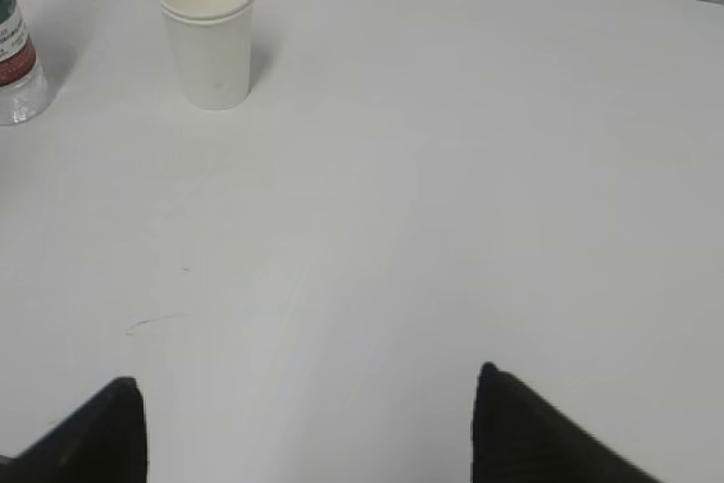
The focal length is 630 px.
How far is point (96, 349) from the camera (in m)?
0.38
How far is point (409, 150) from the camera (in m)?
0.49
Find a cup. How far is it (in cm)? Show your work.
Position in the image: (209, 31)
Opposite edges: (174, 55), (250, 55)
Apparent size = 250 - 174 = 76 px
Actual size ≈ 5.7 cm
Depth = focal length × actual size / apparent size = 630 × 5.7 / 76 = 47.2 cm
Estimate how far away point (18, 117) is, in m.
0.48
